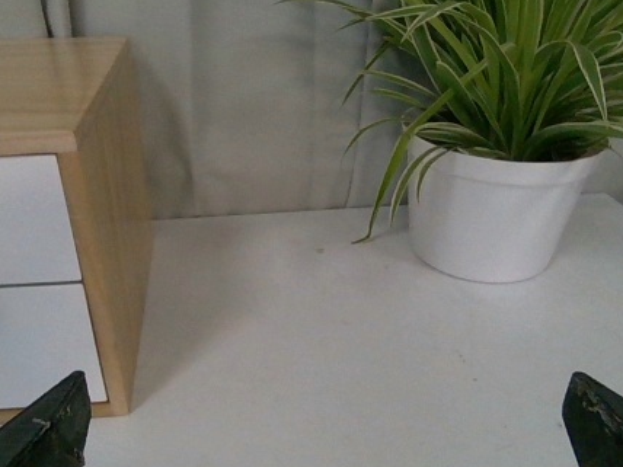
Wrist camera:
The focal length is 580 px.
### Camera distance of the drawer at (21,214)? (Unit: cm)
From the look of it, the drawer at (21,214) is 30.8 centimetres from the camera.

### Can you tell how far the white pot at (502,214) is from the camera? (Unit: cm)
The white pot at (502,214) sits 52.0 centimetres from the camera.

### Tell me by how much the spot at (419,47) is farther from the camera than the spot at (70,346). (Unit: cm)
From the camera, the spot at (419,47) is more distant than the spot at (70,346) by 14.9 centimetres.

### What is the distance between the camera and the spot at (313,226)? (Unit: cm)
The distance from the camera to the spot at (313,226) is 65.1 centimetres.

